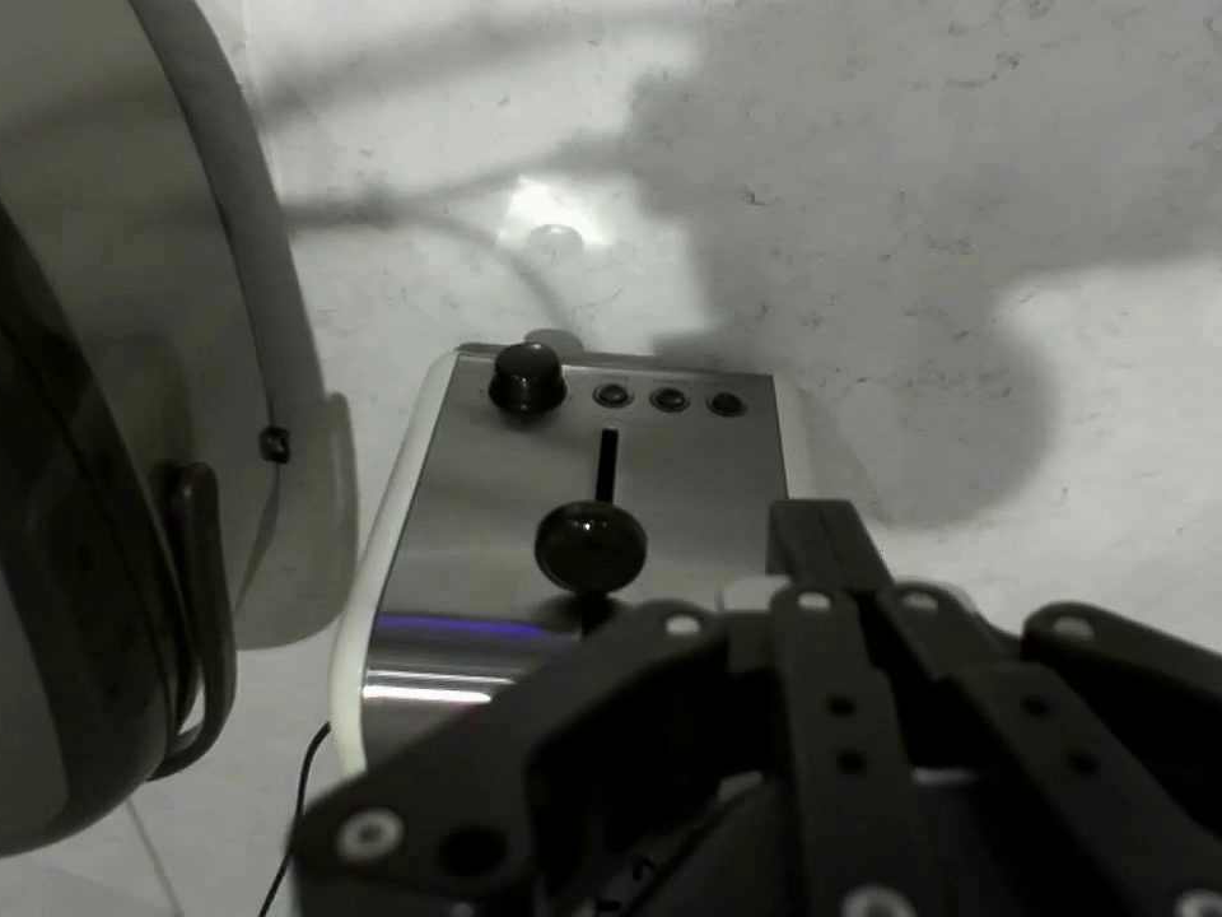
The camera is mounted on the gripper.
Prompt: For a 1.7 inches opening, is the black dial narrow enough? Answer yes or no.
Response: Yes.

Prompt: Compute the depth of the black handle in camera coordinates.
Response: Roughly 13 inches.

